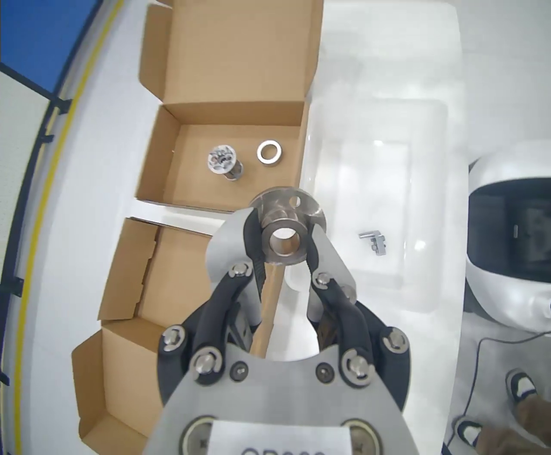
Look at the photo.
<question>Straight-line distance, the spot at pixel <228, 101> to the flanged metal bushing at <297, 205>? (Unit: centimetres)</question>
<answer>36.0 cm.</answer>
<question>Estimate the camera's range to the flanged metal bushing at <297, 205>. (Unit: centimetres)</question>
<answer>13.6 cm.</answer>
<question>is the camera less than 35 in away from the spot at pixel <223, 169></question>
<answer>Yes.</answer>
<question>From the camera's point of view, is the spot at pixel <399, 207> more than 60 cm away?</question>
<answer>No.</answer>
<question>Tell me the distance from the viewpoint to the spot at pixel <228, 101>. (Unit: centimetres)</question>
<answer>39.2 cm.</answer>
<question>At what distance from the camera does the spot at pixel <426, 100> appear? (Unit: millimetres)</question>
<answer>362 mm.</answer>
